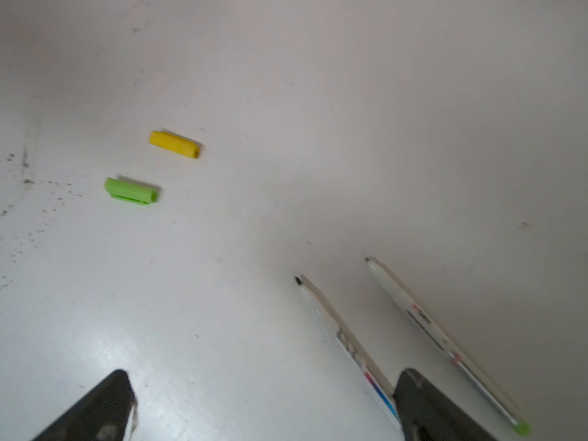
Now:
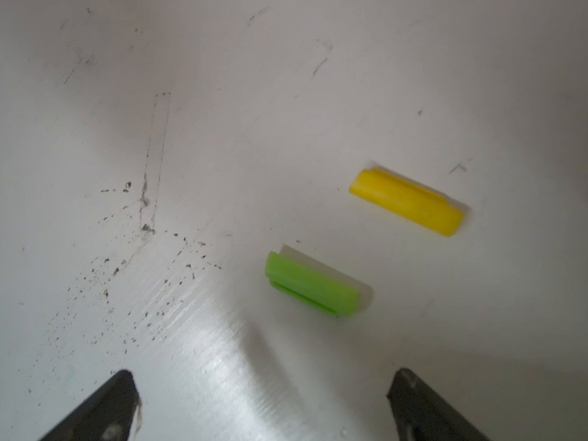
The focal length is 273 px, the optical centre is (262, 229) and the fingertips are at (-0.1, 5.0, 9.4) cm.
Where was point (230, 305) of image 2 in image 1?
[88, 216]
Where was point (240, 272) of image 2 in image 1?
[93, 195]
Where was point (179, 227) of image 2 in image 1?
[52, 177]
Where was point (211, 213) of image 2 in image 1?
[74, 166]
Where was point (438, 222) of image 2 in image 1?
[187, 152]
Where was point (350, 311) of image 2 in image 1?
[154, 201]
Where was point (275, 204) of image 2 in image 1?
[113, 155]
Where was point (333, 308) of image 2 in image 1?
[142, 199]
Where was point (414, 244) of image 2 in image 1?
[182, 165]
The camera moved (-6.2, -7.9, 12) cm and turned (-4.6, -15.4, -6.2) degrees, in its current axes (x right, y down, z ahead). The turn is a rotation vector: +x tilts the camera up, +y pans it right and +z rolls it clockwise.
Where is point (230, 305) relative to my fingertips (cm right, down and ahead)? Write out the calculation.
Same point in image 1: (88, 216)
Lens distortion: small
Corrected for the turn = (88, 216) rotated by (4.6, 15.4, 6.2) degrees = (180, 184)
Parallax in y = 184 - 305 = -121 px
Pixels from centre = 184 - 229 = -45 px
Depth = (focal length * move down - pixels from centre * move ahead) / parallax = (273 * (-7.9) - (-45) * 12) / (-121) = (-2156.7 - (-540)) / (-121) = -1616.7 / (-121) = 13.4 cm
Right of the camera ≈ -1.6 cm
Down from the camera ≈ 3.5 cm
Offset = (right, down, depth) - fingertips = (-1.6, 3.5, 13.4) - (-0.1, 5.0, 9.4) = (-1.5, -1.5, 4.0) cm
Would the fingertips close on that exact spot? no
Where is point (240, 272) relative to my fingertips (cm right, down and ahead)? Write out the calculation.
Same point in image 1: (93, 195)
Lens distortion: small
Corrected for the turn = (93, 195) rotated by (4.6, 15.4, 6.2) degrees = (185, 165)
Parallax in y = 165 - 272 = -107 px
Pixels from centre = 165 - 229 = -64 px
Depth = (focal length * move down - pixels from centre * move ahead) / parallax = (273 * (-7.9) - (-64) * 12) / (-107) = (-2156.7 - (-768)) / (-107) = -1388.7 / (-107) = 13.0 cm
Right of the camera ≈ -1.1 cm
Down from the camera ≈ 1.9 cm
Offset = (right, down, depth) - fingertips = (-1.1, 1.9, 13.0) - (-0.1, 5.0, 9.4) = (-1.0, -3.1, 3.6) cm
Would the fingertips close on that exact spot? no
